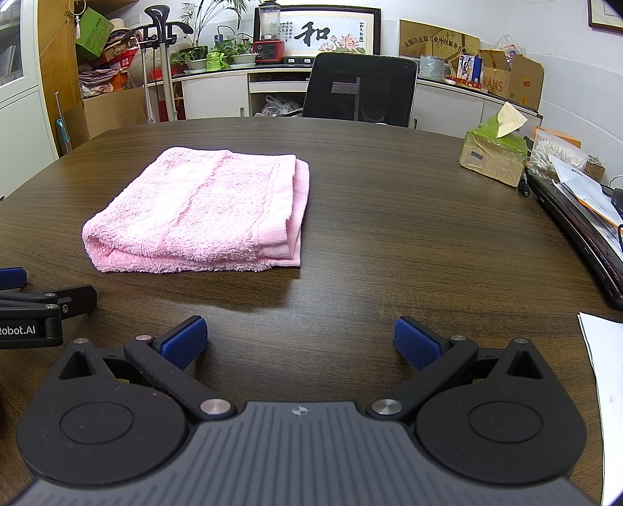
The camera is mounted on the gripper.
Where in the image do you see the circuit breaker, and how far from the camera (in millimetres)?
No circuit breaker in view.

Find the distance between the towel at (x=203, y=210) and the camera.
201 millimetres.

Is it more than 50 millimetres from the camera to the spot at (x=325, y=396)?
Yes.

Depth-wise, which is further back, the spot at (x=238, y=216) or the spot at (x=295, y=50)?
The spot at (x=295, y=50).

How much greater is the camera distance to the spot at (x=195, y=94) than to the green tissue box at (x=493, y=156)?
1059 millimetres.

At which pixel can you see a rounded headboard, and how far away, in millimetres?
Rounded headboard not found.

